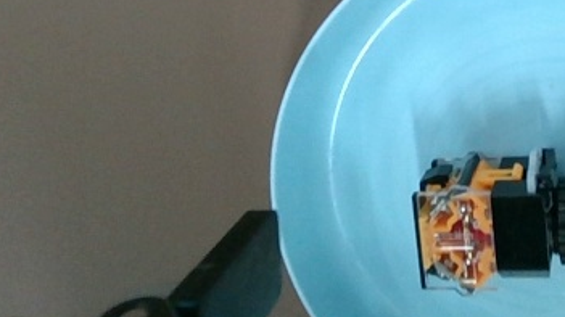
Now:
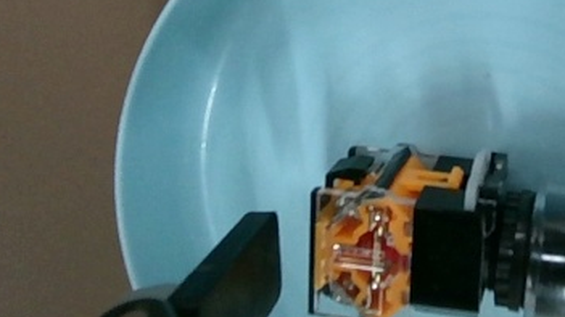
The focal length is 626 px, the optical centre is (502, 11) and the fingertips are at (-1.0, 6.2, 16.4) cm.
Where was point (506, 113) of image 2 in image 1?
[553, 116]
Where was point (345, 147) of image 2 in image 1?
[429, 159]
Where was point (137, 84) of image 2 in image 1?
[281, 127]
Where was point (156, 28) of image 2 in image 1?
[296, 81]
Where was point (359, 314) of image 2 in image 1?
[460, 284]
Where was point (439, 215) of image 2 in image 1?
[510, 201]
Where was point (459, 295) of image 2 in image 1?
[533, 259]
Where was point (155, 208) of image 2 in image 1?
[303, 217]
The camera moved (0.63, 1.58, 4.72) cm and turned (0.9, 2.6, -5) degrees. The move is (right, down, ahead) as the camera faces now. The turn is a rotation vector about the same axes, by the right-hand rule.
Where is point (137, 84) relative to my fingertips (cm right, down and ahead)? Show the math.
In image 1: (281, 127)
Lens distortion: small
With the camera's turn undone = (281, 127) rotated by (-0.9, -2.6, 5) degrees = (238, 118)
Parallax in x = 238 - 137 = 101 px
Pixels from centre = 238 - 502 = -264 px
Depth = (focal length * move right - pixels from centre * move ahead) / parallax = (626 * 0.63 - (-264) * 4.72) / 101 = (394.38 - (-1246.08)) / 101 = 1640.46 / 101 = 16.2 cm
Right of the camera = (x - centre x) * depth / focal length = (137 - 502) * 16.2 / 626 = -9.4 cm
Down from the camera = (y - centre y) * depth / focal length = (84 - 11) * 16.2 / 626 = 1.9 cm
Offset = (right, down, depth) - fingertips = (-9.4, 1.9, 16.2) - (-1.0, 6.2, 16.4) = (-8.4, -4.3, -0.2) cm
Between the fingers? no
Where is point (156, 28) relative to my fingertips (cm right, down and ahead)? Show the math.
In image 1: (296, 81)
Lens distortion: small
With the camera's turn undone = (296, 81) rotated by (-0.9, -2.6, 5) degrees = (258, 72)
Parallax in x = 258 - 156 = 102 px
Pixels from centre = 258 - 502 = -244 px
Depth = (focal length * move right - pixels from centre * move ahead) / parallax = (626 * 0.63 - (-244) * 4.72) / 102 = (394.38 - (-1151.68)) / 102 = 1546.06 / 102 = 15.2 cm
Right of the camera = (x - centre x) * depth / focal length = (156 - 502) * 15.2 / 626 = -8.4 cm
Down from the camera = (y - centre y) * depth / focal length = (28 - 11) * 15.2 / 626 = 0.4 cm
Offset = (right, down, depth) - fingertips = (-8.4, 0.4, 15.2) - (-1.0, 6.2, 16.4) = (-7.4, -5.8, -1.2) cm
Between the fingers? no
